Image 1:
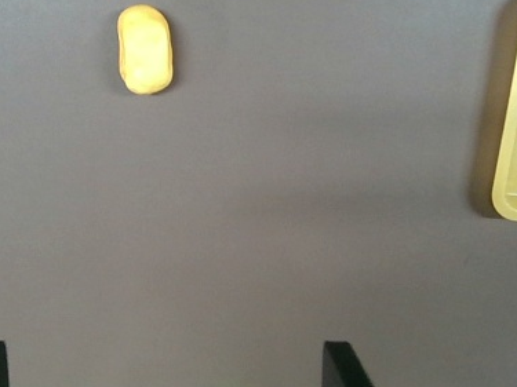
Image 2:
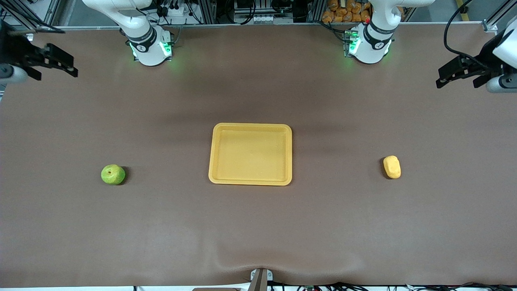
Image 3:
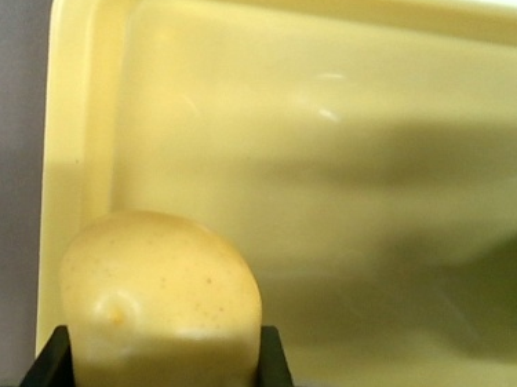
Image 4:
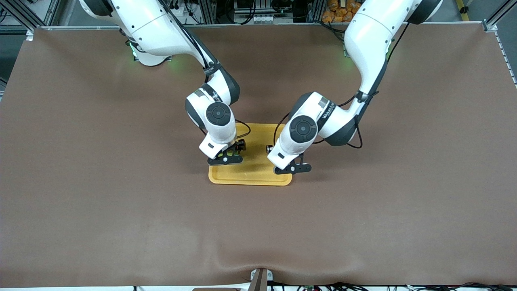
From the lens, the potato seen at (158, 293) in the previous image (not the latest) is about 119 millimeters away.
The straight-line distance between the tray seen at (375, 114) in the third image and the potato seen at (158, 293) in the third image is 145 millimeters.
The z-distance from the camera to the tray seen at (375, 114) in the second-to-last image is 232 millimeters.
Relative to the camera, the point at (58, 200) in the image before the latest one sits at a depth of 206 millimeters.
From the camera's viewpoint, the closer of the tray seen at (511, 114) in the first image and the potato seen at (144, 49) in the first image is the potato.
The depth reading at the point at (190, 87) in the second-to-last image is 214 millimeters.
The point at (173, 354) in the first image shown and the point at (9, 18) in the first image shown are 453 millimeters apart.
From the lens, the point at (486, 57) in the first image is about 625 millimeters away.
